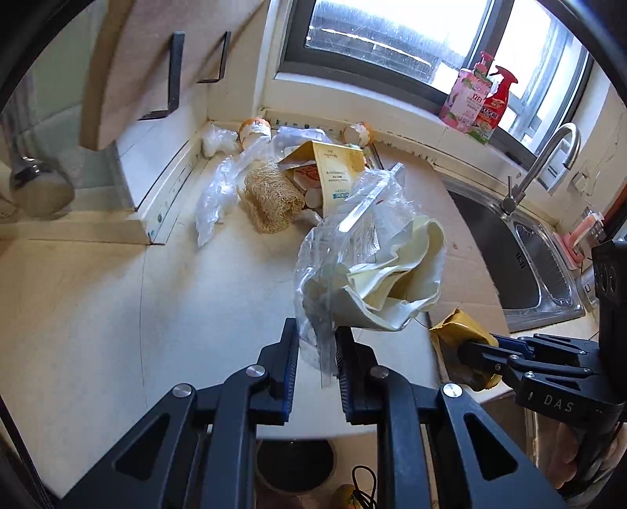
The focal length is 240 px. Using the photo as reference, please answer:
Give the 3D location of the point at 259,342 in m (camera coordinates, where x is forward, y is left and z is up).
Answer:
(0.202, 0.046, -0.068)

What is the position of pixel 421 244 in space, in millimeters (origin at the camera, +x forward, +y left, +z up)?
(98, -47, 9)

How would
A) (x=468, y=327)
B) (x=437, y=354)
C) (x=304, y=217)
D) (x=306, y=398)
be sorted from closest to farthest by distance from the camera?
(x=468, y=327)
(x=306, y=398)
(x=437, y=354)
(x=304, y=217)

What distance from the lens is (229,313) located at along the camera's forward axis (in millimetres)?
211

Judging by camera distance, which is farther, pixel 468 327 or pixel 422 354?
pixel 422 354

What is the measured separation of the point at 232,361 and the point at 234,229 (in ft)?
0.494

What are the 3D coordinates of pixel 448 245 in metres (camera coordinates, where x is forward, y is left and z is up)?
(0.329, -0.209, 0.030)

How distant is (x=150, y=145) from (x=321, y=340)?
0.269 metres

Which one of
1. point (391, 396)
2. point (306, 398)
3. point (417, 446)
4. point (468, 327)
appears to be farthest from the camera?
point (306, 398)

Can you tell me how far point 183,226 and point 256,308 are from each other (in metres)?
0.139

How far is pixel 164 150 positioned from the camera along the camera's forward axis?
0.241 meters

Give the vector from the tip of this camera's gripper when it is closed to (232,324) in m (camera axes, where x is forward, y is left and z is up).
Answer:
(0.076, 0.072, -0.019)

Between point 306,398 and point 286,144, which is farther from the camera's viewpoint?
point 286,144

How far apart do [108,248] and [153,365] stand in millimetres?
161

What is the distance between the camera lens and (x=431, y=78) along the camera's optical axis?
47.8cm

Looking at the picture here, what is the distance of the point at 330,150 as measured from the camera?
26.0 cm

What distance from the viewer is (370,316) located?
0.299 feet

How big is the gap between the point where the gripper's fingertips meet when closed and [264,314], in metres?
0.099

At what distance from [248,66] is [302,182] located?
0.244 metres

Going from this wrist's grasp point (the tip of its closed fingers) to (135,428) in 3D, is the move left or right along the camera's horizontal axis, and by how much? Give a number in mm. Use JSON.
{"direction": "left", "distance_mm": 50}

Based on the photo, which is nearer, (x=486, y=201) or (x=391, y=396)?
(x=391, y=396)

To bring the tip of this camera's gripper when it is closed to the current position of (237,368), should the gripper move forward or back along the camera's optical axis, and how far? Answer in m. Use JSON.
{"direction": "forward", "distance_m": 0.054}

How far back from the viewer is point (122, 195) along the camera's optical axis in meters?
0.185

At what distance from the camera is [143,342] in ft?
0.567

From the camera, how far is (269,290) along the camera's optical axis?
234 mm

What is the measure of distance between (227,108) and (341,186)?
27.6cm

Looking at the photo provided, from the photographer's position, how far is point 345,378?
78 mm
